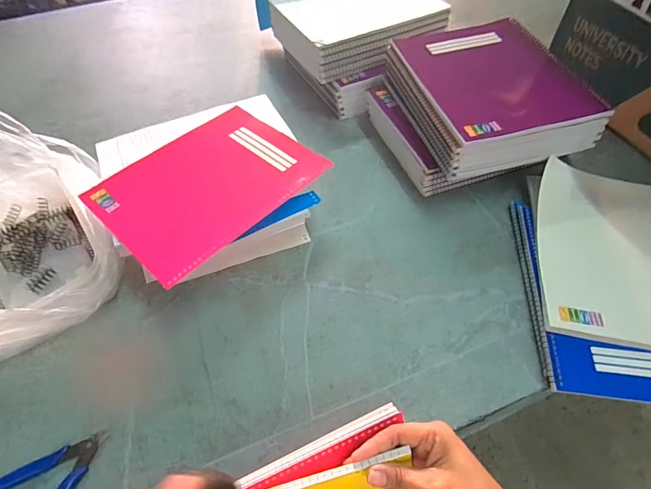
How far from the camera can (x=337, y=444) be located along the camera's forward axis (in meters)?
0.312

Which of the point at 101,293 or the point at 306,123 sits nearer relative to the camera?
the point at 101,293

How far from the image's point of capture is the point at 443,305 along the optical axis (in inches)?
17.22

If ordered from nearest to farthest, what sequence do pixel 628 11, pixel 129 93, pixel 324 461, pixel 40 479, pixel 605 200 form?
1. pixel 324 461
2. pixel 40 479
3. pixel 605 200
4. pixel 628 11
5. pixel 129 93

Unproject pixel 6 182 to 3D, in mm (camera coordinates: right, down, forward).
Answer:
(-440, -84, 527)

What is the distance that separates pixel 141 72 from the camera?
821 mm

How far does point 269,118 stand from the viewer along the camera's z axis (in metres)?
0.546

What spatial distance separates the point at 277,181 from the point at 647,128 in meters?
0.557

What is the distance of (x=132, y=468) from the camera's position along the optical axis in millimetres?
352

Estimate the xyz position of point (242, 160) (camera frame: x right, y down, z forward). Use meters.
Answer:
(-0.111, -0.110, 0.506)

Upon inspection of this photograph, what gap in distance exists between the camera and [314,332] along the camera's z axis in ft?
1.402

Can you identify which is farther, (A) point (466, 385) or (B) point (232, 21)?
(B) point (232, 21)

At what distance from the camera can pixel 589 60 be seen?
0.634m

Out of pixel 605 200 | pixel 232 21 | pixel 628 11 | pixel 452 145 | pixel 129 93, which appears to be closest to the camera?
pixel 452 145

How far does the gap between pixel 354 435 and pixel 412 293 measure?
0.192 m

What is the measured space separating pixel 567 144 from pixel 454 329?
11.37 inches

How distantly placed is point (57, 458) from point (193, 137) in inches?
16.14

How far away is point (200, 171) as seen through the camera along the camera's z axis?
499 mm

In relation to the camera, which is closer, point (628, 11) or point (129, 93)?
point (628, 11)

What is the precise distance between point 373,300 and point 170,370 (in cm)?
24.5

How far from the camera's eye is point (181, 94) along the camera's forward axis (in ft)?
2.463

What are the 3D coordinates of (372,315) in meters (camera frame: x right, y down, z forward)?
(0.056, 0.085, 0.436)

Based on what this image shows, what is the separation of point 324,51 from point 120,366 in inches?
20.75
